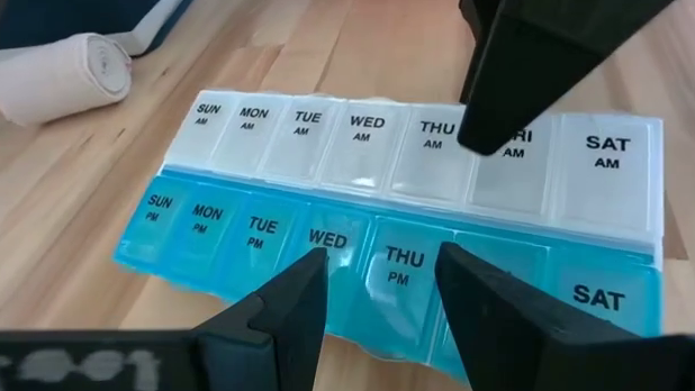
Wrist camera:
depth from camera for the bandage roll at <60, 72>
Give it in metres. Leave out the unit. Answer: 0.237
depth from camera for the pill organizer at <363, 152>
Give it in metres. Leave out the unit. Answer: 0.141
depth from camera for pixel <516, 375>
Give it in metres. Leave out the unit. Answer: 0.065
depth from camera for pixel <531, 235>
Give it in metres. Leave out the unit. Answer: 0.109
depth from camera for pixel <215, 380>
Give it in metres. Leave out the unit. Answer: 0.038
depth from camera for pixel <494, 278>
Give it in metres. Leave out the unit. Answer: 0.081
